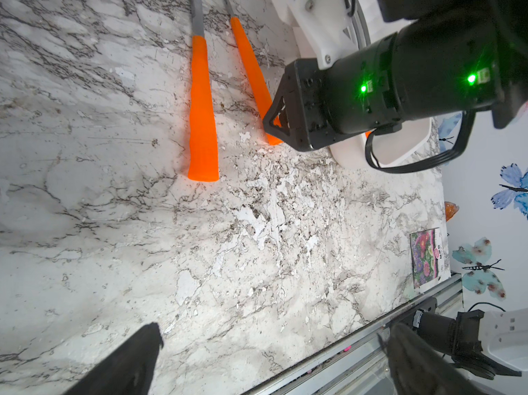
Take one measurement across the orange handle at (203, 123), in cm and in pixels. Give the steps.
True span ≈ 14.5 cm
Edges: (203, 37), (203, 181)
Span in the image = 181 - 37 = 144 px
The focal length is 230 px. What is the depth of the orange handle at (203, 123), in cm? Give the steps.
Depth = focal length * true span / span in the image = 230 * 14.5 / 144 = 23.2 cm
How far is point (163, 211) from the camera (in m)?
0.220
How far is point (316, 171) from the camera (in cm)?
34.8
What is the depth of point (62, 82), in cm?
18.2
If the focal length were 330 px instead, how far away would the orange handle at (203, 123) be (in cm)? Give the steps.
Depth = focal length * true span / span in the image = 330 * 14.5 / 144 = 33.2 cm
